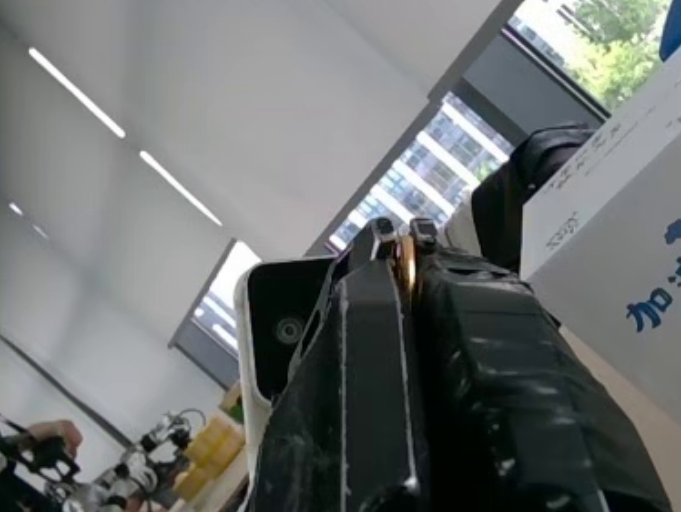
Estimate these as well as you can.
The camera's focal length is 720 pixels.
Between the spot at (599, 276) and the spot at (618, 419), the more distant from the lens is the spot at (599, 276).
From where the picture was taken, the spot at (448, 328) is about 70 mm away.
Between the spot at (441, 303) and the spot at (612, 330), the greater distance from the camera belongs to the spot at (612, 330).
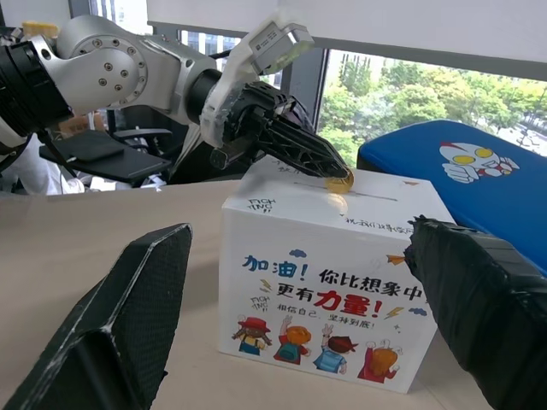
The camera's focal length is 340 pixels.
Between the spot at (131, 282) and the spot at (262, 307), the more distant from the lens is the spot at (262, 307).
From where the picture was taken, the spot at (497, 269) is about 66 mm away.
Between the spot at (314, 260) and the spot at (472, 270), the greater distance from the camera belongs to the spot at (314, 260).
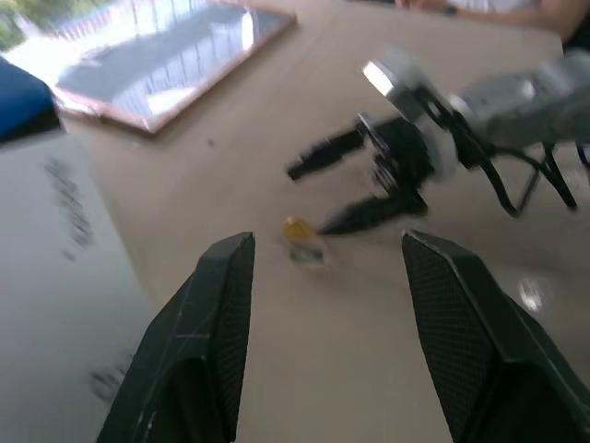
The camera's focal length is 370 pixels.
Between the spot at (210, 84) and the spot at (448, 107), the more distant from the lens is the spot at (210, 84).
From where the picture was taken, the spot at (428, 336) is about 85 mm away.
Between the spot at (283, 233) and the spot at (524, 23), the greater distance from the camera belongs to the spot at (524, 23).
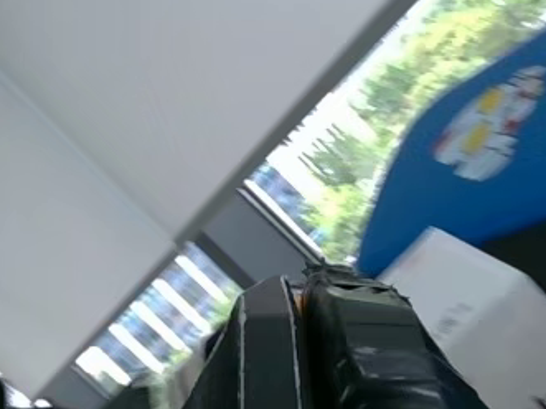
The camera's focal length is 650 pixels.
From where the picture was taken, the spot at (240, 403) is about 63 mm away.
